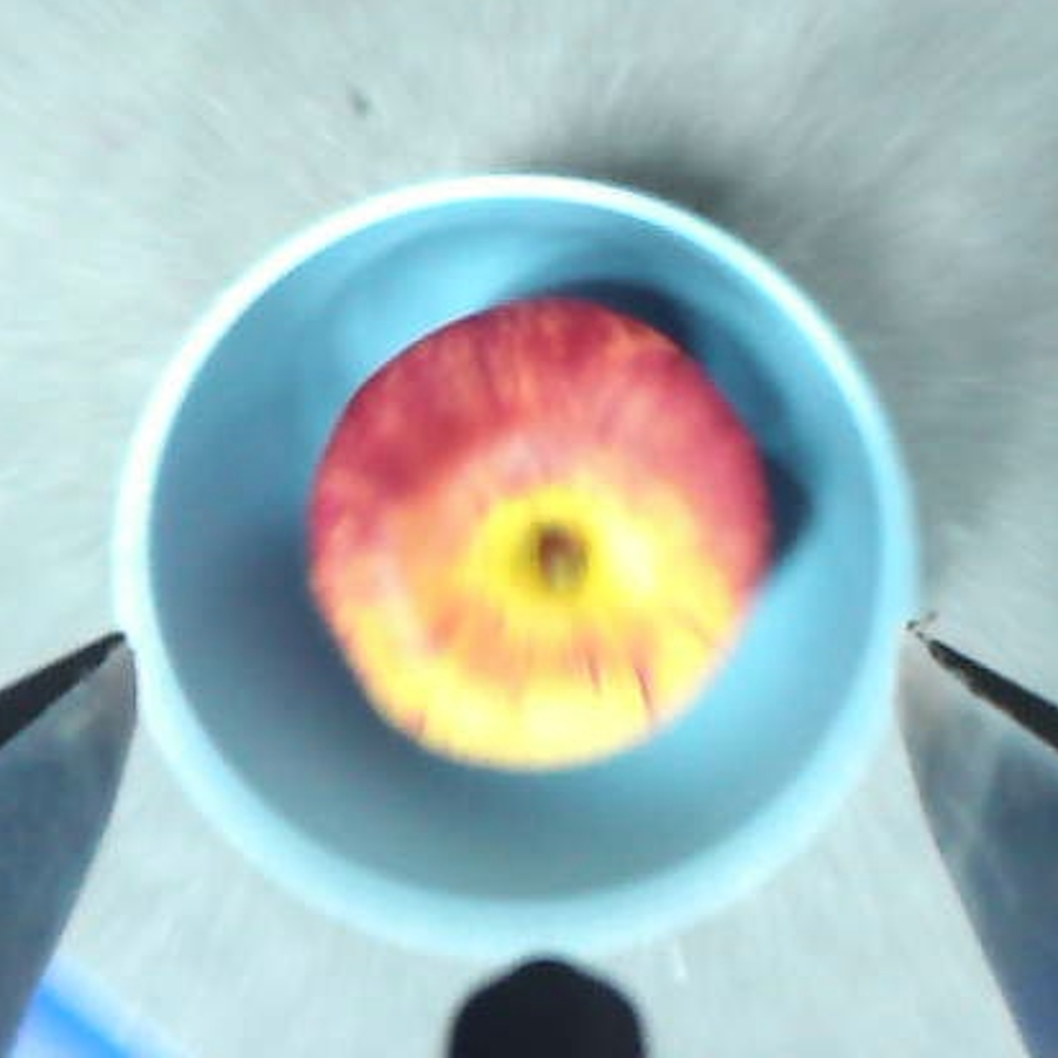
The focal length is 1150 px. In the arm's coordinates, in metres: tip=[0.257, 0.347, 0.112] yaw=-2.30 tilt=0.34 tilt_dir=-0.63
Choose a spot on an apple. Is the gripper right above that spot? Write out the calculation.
Apple: pixel (541, 508)
Spot straight below the gripper: (534, 612)
Error right in the picture ≈ 0.001 m
Error up in the picture ≈ 0.016 m
Picture right, in the arm's axes = (cos(yaw), sin(yaw)) = (cos(-2.30), sin(-2.30)) = (-0.666, -0.746)
Picture up, in the arm's axes = (-sin(yaw), cos(yaw)) = (0.746, -0.666)
Move = error right · picture right + error up · picture up = 0.001 · (-0.666, -0.746) + 0.016 · (0.746, -0.666) = (0.011, -0.011) m
New position = tip + move = (0.257, 0.347) + (0.011, -0.011) = (0.268, 0.336) m
Length of the move = √(0.011² + (-0.011)²) = 0.016 m
Lined up (within 0.02 m)? 0.016 < 0.02, so yes
